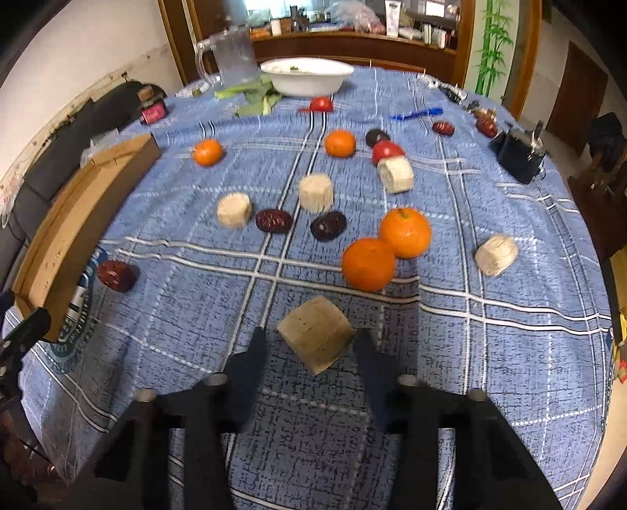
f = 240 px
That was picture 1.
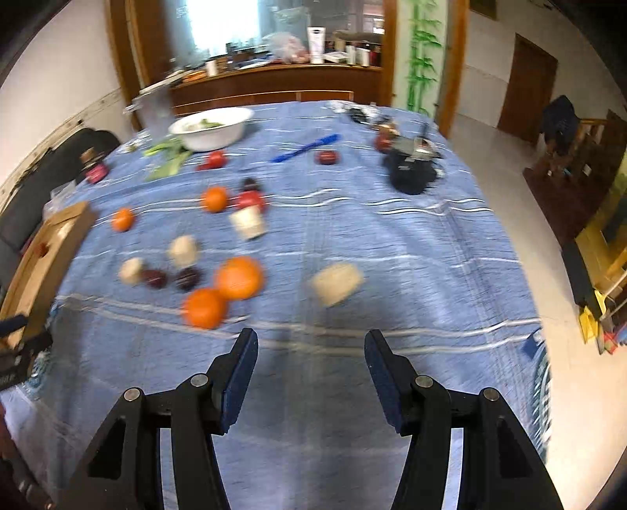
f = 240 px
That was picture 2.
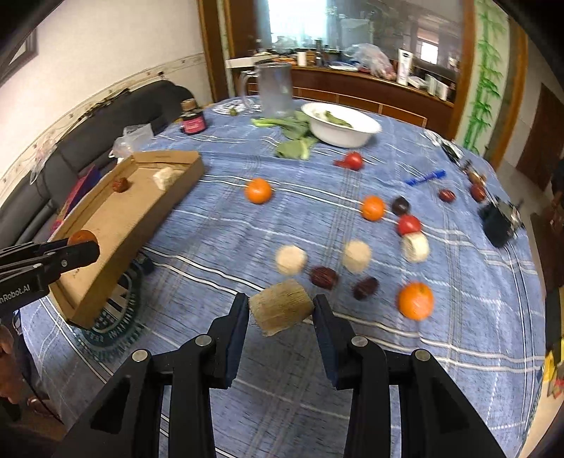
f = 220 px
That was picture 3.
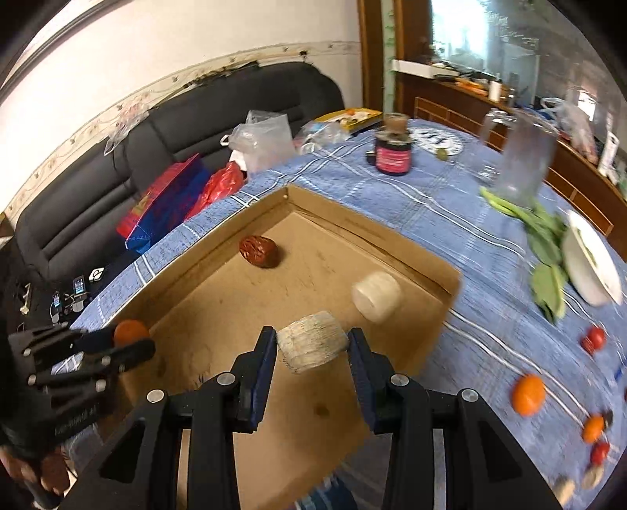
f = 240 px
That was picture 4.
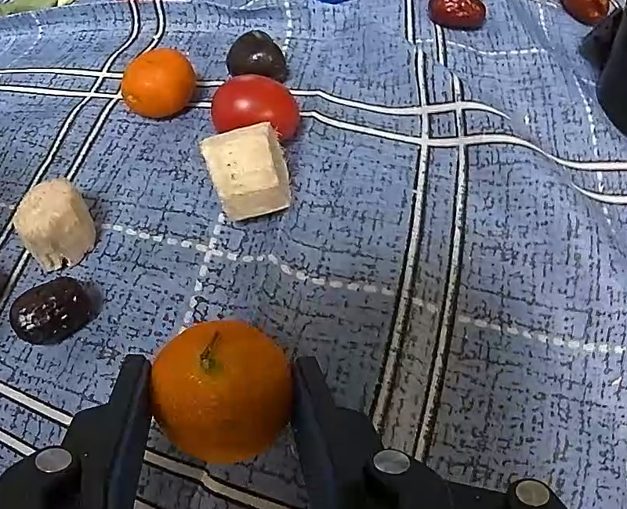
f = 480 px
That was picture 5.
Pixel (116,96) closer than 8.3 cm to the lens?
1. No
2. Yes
1
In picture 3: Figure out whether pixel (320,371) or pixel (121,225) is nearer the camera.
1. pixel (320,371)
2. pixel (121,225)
1
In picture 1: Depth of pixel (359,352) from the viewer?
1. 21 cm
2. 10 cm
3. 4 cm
2
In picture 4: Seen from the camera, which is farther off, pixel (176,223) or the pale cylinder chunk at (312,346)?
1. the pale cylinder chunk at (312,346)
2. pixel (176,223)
2
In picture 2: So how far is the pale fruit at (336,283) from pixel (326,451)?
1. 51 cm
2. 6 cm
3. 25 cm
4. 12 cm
4
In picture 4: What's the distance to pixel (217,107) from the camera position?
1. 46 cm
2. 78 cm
2
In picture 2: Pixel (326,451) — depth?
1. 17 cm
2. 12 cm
2
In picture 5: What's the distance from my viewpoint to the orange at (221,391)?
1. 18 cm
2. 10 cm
2
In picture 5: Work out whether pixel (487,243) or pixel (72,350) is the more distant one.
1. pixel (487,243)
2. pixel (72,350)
1
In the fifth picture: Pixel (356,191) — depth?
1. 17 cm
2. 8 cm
1
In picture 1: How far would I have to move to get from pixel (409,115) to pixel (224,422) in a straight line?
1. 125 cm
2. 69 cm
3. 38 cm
3
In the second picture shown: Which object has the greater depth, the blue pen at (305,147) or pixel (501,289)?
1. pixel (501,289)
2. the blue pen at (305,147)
2
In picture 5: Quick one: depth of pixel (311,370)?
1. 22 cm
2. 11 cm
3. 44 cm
2
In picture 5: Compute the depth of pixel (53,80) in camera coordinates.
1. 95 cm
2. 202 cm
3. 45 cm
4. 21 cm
4
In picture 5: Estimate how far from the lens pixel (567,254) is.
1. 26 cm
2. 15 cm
2
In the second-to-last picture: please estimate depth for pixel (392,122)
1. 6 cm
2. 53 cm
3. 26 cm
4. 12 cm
3
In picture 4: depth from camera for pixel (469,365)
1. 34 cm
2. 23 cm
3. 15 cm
3
